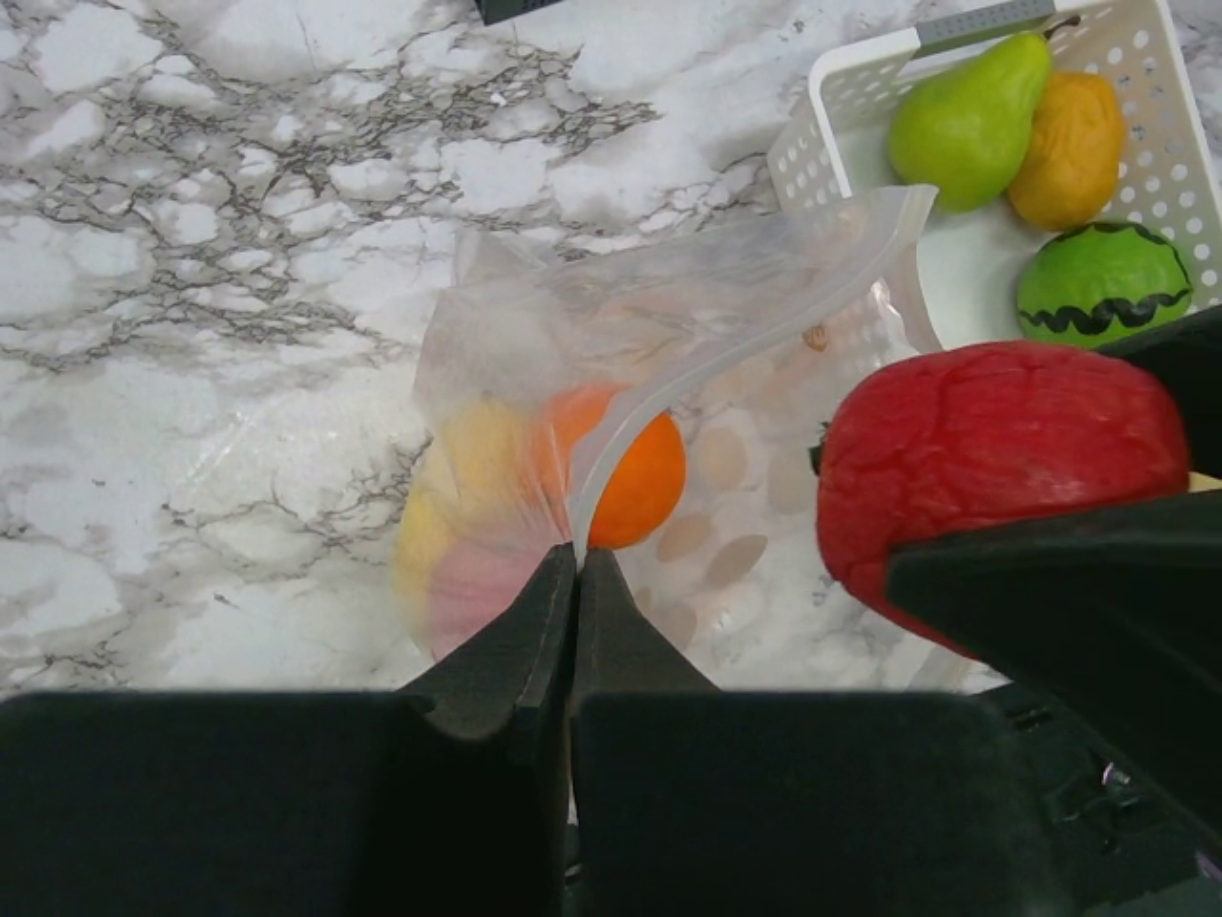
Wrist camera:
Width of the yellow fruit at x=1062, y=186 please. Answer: Maybe 5.2 centimetres.
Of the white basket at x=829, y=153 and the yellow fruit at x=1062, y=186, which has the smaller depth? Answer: The nearer one is the white basket.
